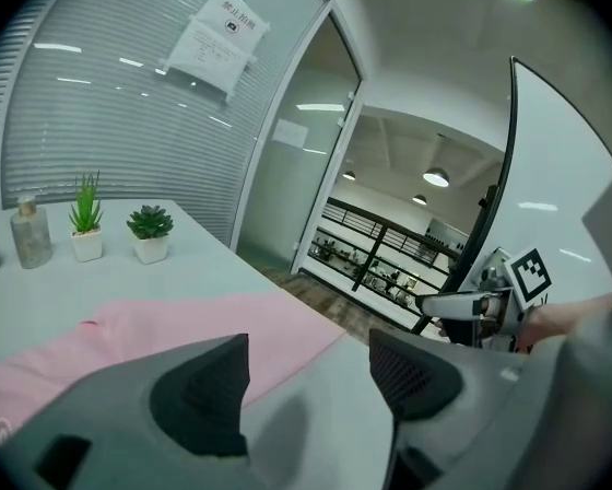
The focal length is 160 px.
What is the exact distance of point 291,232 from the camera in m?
1.66

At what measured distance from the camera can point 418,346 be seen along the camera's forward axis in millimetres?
54

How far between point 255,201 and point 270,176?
21.6 centimetres

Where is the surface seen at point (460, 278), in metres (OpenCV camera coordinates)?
(0.420, 0.086, 0.342)

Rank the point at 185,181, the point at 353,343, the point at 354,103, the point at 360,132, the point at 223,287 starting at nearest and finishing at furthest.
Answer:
the point at 353,343, the point at 223,287, the point at 185,181, the point at 354,103, the point at 360,132

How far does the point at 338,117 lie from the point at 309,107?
445 millimetres

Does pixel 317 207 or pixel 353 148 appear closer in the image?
pixel 317 207

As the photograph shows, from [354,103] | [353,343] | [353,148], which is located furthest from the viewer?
[353,148]

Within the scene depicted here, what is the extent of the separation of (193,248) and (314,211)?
1538 mm

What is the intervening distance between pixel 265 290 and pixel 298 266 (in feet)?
5.59

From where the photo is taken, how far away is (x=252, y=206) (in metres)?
1.14

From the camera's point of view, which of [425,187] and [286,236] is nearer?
[286,236]

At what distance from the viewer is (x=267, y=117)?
2.550 feet

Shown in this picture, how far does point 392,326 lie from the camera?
153.2 centimetres

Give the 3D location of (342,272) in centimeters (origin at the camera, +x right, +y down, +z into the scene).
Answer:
(46.3, 35.1, 202.7)

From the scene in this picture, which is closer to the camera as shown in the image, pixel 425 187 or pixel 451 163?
pixel 451 163

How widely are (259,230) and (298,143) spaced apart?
760mm

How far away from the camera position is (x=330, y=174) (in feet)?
5.37

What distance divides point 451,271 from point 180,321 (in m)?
0.59

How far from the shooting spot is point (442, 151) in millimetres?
2539

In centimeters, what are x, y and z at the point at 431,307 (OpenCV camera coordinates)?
(16.6, 8.2, 17.8)

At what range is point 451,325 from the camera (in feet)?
0.57

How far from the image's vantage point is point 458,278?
347 millimetres
